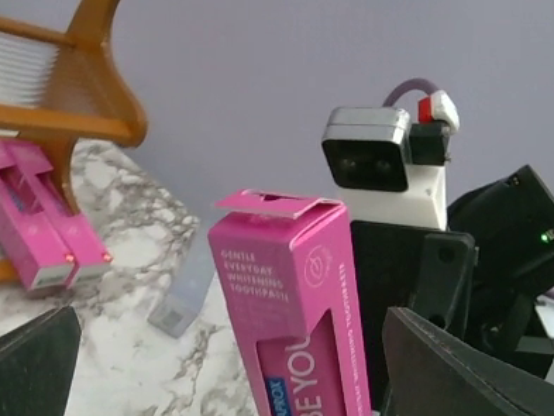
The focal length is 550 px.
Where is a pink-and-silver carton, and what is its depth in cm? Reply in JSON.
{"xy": [74, 227], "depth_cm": 51.2}
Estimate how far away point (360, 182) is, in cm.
29.6
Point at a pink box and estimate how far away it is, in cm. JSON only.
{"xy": [281, 248], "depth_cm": 17.1}
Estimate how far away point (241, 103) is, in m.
0.713
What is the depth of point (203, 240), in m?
0.654
